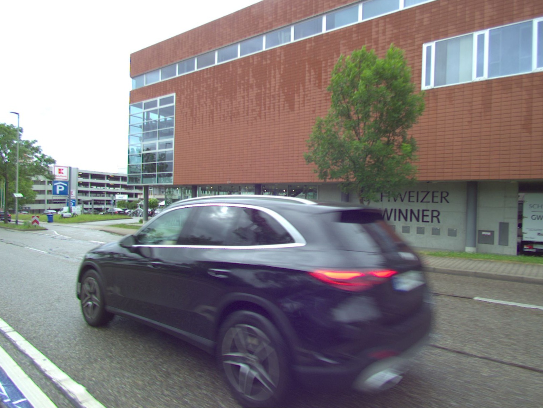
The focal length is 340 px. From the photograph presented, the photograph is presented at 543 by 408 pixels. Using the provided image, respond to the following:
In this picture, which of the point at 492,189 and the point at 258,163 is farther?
the point at 258,163

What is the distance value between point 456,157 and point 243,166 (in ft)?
48.3

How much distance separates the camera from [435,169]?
19117 millimetres

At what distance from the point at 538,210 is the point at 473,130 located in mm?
5360

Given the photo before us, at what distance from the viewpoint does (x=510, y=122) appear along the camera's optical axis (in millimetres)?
17268

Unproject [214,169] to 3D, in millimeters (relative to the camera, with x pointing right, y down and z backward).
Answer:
(-4875, -2816, -28434)

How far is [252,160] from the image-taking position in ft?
85.9

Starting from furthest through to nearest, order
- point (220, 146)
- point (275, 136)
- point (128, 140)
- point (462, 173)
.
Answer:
point (128, 140), point (220, 146), point (275, 136), point (462, 173)

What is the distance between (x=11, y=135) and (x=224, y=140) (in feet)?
73.6

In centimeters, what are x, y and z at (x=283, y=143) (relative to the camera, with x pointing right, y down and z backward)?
(87, -428, -2465)

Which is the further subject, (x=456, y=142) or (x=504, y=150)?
(x=456, y=142)

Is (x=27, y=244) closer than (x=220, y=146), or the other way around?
(x=27, y=244)

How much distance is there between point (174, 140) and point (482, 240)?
31128mm

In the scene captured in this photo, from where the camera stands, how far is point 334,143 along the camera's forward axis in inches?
554

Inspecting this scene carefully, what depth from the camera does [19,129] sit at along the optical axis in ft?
102

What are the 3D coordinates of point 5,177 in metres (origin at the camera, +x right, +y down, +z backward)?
(-27.02, -2.62, -33.51)

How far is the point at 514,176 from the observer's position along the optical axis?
1714 centimetres

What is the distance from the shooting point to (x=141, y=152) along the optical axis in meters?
34.2

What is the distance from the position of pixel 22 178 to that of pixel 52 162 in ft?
12.2

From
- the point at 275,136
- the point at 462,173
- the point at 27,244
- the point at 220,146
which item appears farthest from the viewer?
the point at 220,146

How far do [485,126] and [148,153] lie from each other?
92.7 feet

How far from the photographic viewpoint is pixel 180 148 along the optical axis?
30.9 m

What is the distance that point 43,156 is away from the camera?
115ft
